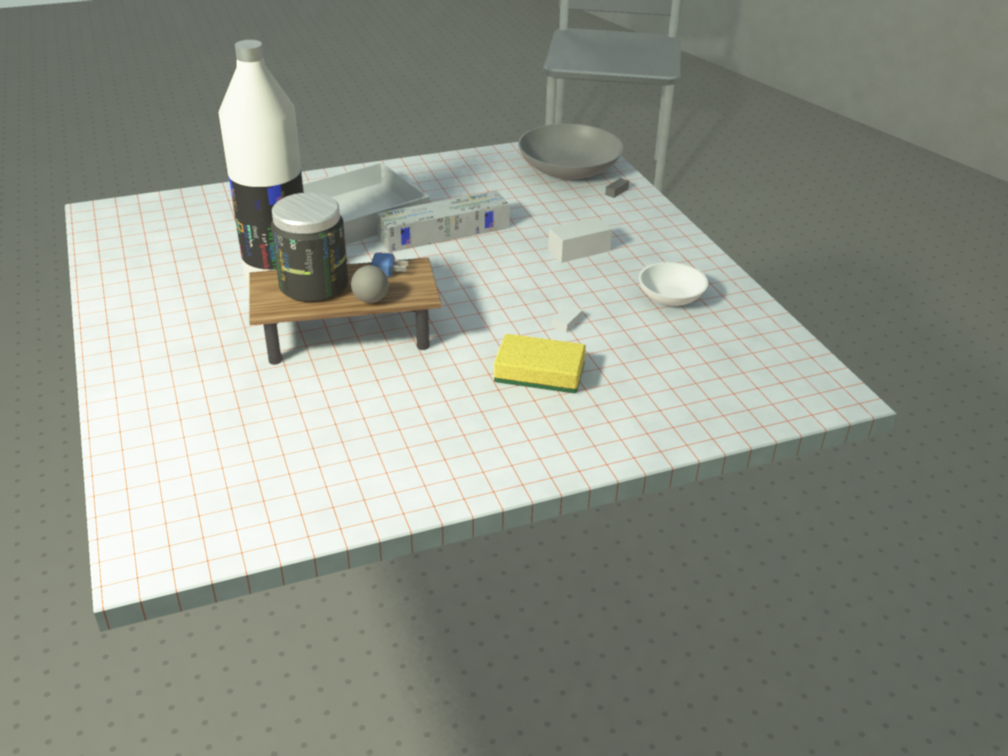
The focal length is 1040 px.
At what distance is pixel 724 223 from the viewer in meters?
3.474

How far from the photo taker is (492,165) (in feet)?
5.419

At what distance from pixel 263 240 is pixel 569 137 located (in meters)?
0.616

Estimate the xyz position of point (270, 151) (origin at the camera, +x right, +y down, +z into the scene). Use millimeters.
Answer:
(-273, -265, 1214)

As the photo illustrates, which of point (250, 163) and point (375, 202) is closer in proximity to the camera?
point (250, 163)

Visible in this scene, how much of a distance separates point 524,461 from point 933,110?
3.420 meters

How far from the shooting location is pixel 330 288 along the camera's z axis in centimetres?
118.7

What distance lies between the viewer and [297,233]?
44.82 inches

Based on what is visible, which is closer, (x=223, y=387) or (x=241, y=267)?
(x=223, y=387)

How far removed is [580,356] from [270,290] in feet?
1.221

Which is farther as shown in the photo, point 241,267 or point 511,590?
point 511,590

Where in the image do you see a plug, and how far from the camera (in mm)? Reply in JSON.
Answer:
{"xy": [388, 263], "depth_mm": 1229}

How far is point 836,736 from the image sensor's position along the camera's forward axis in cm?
189.7

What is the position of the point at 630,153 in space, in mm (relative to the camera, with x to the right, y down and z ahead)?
(477, -847, 3904)

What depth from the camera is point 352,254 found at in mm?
1419

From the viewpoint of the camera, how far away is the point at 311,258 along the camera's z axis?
115.4 centimetres

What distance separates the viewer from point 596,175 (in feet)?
5.337

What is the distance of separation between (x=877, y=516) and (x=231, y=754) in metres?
1.477

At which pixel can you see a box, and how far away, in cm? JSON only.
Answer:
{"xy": [443, 221], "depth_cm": 143.1}
